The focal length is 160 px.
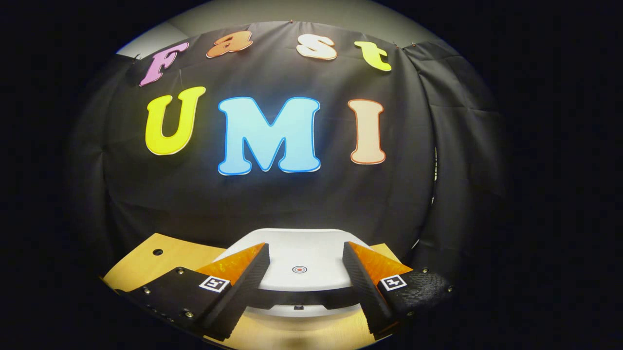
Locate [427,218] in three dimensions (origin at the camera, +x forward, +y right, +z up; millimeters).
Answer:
(584, 589, -223)

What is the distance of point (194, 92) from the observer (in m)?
0.357

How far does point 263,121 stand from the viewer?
0.473 meters

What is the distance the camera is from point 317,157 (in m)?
0.531

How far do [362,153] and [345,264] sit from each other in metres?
0.504

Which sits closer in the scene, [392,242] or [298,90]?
[298,90]

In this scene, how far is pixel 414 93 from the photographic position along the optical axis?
511mm

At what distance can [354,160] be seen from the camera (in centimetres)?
56.1

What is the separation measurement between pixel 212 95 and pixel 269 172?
1.309ft

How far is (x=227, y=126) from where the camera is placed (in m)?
0.439

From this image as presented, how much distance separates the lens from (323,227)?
58.3 centimetres

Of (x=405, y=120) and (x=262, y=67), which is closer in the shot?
(x=262, y=67)

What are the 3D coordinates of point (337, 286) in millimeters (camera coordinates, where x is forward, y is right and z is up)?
(104, 25, -108)

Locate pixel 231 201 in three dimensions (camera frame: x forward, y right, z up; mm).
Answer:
(495, -274, -92)

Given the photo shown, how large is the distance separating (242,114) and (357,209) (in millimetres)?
592

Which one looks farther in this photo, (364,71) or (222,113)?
(364,71)

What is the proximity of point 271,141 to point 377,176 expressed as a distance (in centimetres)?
43.3

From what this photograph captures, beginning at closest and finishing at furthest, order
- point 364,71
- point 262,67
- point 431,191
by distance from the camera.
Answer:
point 262,67 < point 364,71 < point 431,191

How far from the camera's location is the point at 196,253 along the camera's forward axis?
0.419 metres

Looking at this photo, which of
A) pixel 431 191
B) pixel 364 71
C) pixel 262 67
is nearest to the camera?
pixel 262 67

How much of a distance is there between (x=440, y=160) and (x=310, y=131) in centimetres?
61.1

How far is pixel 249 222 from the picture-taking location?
52.3 cm

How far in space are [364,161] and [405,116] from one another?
0.330 m
